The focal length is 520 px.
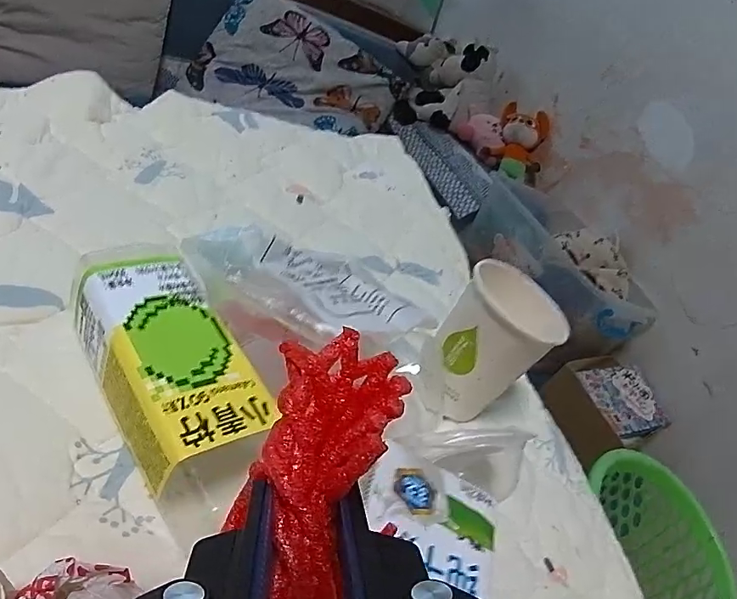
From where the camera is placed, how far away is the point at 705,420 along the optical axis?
934mm

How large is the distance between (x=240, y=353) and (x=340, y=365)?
102mm

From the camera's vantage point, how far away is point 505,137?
4.784 ft

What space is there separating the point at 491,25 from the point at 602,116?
63.4 centimetres

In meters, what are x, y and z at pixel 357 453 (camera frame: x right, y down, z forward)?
(-0.002, 0.031, 0.105)

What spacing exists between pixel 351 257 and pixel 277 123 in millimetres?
207

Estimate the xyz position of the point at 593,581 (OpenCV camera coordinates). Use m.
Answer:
(0.147, 0.168, 0.271)

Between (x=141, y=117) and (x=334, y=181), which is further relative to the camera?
(x=334, y=181)

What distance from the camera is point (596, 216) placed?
126.9 centimetres

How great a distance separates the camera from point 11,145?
31.5 centimetres

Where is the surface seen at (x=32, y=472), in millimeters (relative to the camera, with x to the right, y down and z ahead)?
(-130, 65, 165)

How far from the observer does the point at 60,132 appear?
1.170 ft

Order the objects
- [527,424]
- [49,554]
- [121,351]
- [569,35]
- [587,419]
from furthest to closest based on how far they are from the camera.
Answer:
[569,35]
[587,419]
[527,424]
[121,351]
[49,554]

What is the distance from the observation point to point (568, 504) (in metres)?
0.313

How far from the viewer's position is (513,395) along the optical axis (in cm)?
37.5

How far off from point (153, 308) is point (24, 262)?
4.39 inches

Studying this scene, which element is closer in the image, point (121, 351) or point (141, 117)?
point (121, 351)

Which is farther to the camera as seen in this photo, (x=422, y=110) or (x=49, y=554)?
(x=422, y=110)

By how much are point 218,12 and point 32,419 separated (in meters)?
1.470

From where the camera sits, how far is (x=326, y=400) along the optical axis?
11.1 cm

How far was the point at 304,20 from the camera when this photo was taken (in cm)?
138.5

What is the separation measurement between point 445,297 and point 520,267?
2.312ft

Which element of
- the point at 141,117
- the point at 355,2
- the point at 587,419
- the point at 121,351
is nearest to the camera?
the point at 121,351
